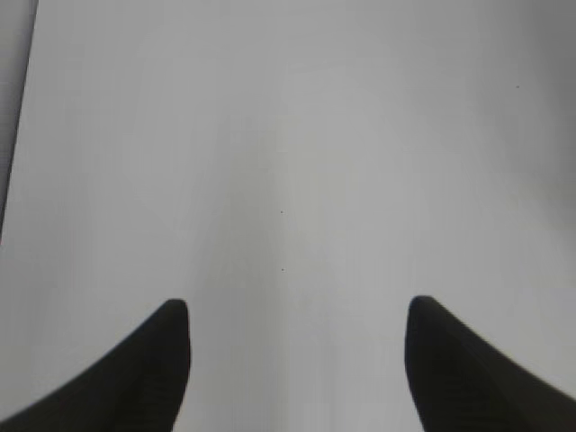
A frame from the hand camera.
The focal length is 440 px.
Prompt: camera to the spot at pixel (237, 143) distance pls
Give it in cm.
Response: In camera coordinates, the spot at pixel (237, 143) has a depth of 45.3 cm.

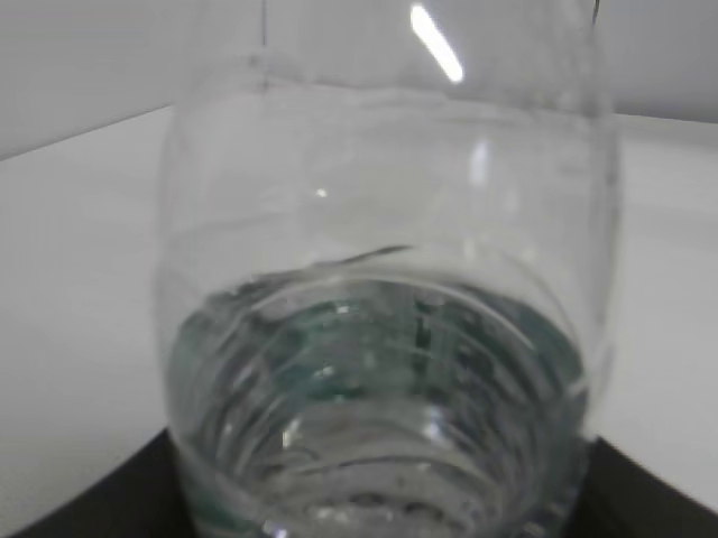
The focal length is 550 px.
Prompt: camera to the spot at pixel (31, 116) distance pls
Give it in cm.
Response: In camera coordinates, the spot at pixel (31, 116) has a depth of 41.9 cm.

